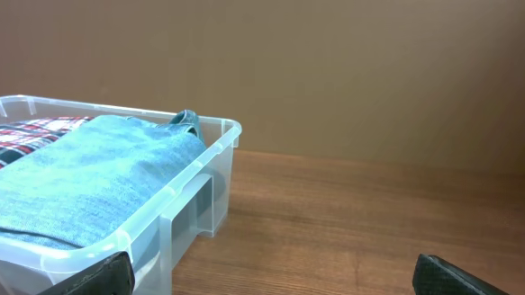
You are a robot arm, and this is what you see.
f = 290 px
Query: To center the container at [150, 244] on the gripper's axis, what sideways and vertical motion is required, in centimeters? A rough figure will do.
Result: Left by 11 cm and down by 9 cm.
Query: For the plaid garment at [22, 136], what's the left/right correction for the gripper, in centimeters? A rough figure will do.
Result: Left by 33 cm.
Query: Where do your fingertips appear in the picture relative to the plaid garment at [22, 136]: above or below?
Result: Below.
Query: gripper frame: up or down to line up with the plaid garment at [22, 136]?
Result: Down.
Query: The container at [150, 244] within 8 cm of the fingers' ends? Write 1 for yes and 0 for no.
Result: 0
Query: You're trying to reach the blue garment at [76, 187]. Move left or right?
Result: Left.
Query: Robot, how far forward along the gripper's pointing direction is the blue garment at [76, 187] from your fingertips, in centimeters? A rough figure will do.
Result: About 16 cm.
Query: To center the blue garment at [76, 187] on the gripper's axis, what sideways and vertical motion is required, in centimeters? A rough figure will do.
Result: Left by 19 cm and down by 6 cm.
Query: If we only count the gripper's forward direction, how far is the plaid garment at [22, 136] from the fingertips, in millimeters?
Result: About 269 mm.
